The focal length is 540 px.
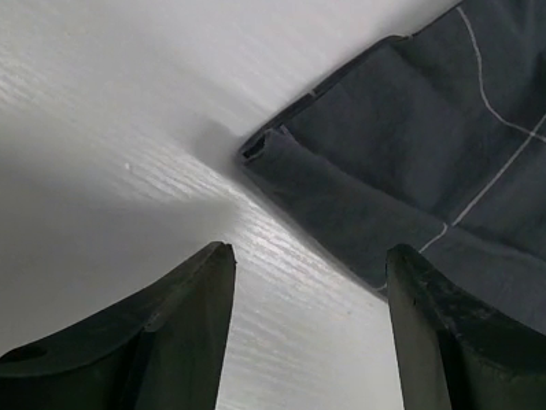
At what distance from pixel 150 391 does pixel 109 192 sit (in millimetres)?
90

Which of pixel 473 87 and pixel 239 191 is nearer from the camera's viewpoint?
pixel 239 191

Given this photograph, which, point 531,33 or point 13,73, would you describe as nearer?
point 13,73

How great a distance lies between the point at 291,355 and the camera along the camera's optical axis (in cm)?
20.1

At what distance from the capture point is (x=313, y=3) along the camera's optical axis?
7.58 inches

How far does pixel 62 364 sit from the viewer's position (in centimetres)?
7.4

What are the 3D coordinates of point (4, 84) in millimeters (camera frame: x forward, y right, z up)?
(150, -71, 32)

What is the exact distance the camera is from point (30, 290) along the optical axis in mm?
158

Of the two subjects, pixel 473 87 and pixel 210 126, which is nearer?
pixel 210 126

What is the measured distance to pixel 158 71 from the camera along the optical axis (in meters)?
0.169

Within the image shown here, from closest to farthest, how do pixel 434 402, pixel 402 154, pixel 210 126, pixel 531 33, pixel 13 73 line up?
pixel 434 402
pixel 13 73
pixel 210 126
pixel 402 154
pixel 531 33

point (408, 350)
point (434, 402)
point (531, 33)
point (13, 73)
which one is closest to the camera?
point (434, 402)

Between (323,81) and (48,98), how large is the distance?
0.092 m

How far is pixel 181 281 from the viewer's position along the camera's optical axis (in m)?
0.116

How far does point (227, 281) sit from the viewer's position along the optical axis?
0.481ft

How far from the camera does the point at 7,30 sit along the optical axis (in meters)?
0.149

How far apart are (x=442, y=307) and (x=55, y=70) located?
0.403ft

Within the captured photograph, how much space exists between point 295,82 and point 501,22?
109 millimetres

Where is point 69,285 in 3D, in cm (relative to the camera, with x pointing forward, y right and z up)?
(16.2, -5.8, -2.3)

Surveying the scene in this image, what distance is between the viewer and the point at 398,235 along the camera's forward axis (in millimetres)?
208

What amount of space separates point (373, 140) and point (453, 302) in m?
0.115

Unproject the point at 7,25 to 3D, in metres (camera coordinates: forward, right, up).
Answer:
(0.149, -0.070, 0.048)
